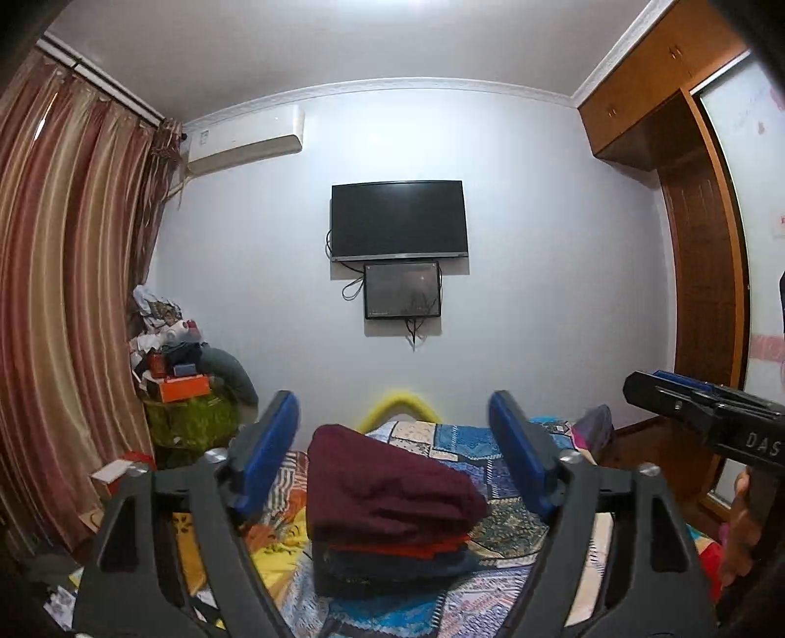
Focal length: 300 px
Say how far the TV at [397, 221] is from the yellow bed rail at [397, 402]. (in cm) I get 97.5 centimetres.
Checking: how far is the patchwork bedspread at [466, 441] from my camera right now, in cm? Its depth is about 88.1 centimetres.
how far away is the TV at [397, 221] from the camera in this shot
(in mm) Roughly 1536 millimetres.
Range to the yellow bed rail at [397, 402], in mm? 1607 millimetres or so.
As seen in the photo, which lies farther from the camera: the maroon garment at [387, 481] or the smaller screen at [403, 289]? The smaller screen is more distant.
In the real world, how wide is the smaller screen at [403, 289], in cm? I'd say 40.5 centimetres.
